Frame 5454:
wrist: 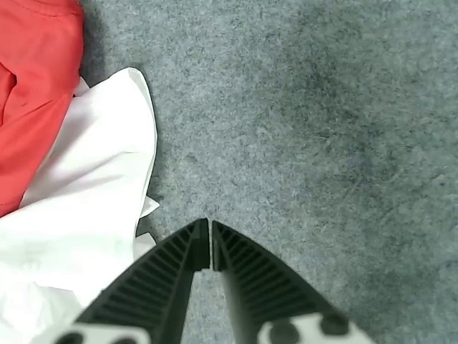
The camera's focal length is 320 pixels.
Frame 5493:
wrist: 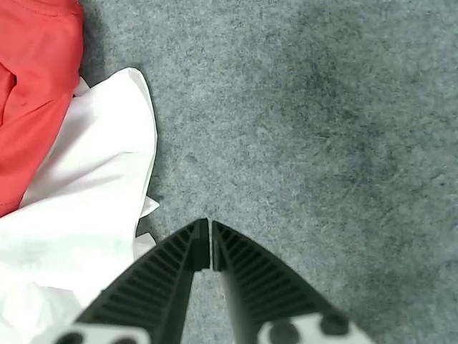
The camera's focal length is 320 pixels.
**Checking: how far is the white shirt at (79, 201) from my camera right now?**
The camera depth at the white shirt at (79, 201) is 23.3 centimetres.

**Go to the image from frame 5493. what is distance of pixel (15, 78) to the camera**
Looking through the camera, pixel (15, 78) is about 24.7 centimetres away.

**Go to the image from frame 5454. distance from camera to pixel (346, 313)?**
Pixel (346, 313) has a depth from the camera of 26.2 centimetres.

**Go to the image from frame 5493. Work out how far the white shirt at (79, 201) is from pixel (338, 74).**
The actual distance between the white shirt at (79, 201) and pixel (338, 74) is close to 21.7 centimetres.

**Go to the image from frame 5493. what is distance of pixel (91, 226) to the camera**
Pixel (91, 226) has a depth from the camera of 23.8 centimetres.

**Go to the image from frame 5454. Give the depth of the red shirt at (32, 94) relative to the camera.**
The estimated depth of the red shirt at (32, 94) from the camera is 22.8 centimetres.

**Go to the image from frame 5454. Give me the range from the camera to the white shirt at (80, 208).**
From where the picture was taken, the white shirt at (80, 208) is about 23.3 centimetres away.

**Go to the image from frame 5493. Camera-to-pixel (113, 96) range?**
The distance between the camera and pixel (113, 96) comes out to 26.3 centimetres.

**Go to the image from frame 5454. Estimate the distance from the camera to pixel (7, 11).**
The estimated depth of pixel (7, 11) from the camera is 23.8 centimetres.

